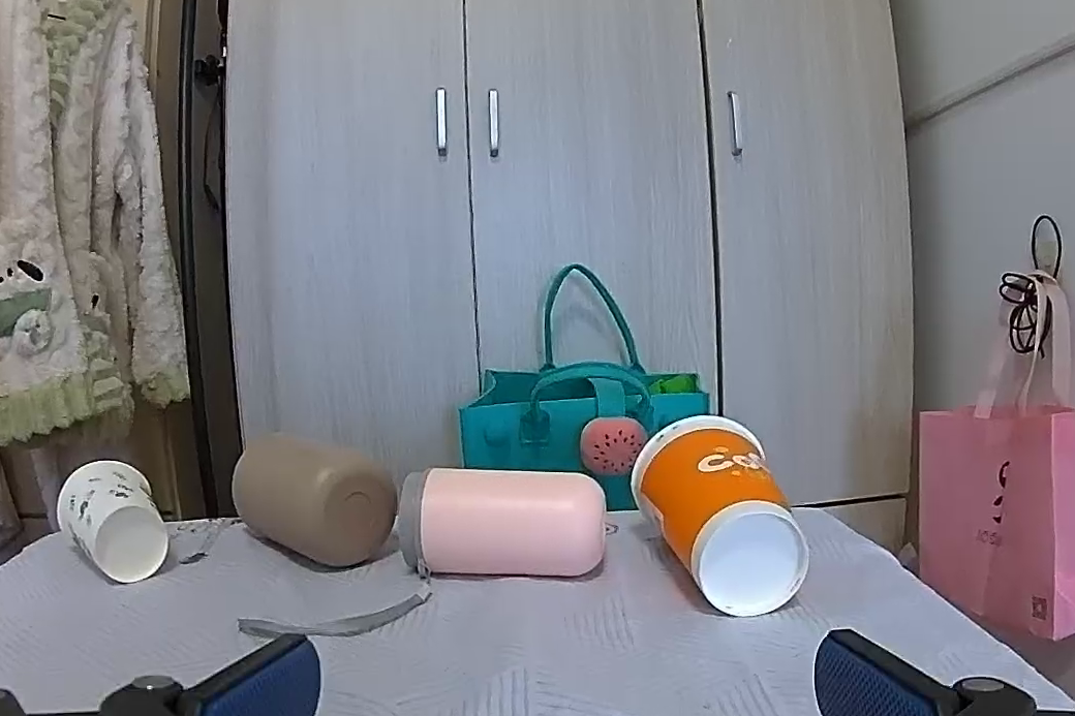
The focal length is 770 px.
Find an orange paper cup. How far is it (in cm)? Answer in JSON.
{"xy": [723, 510], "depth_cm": 37.6}
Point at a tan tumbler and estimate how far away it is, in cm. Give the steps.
Position in the image: (314, 497)
Opposite edges: (302, 558), (324, 444)
Span in pixels = √((324 - 302)² + (558 - 444)²) = 116 px
Real span ≈ 7.2 cm
Distance from the camera = focal length · real span / span in pixels = 770 · 7.2 / 116 = 47.8 cm
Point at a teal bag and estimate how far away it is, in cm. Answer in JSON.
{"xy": [572, 423], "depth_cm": 89.3}
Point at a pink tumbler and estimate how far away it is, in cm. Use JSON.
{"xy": [505, 523], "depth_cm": 42.8}
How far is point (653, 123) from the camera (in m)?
1.033
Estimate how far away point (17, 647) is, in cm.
32.6
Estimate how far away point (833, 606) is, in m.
0.385
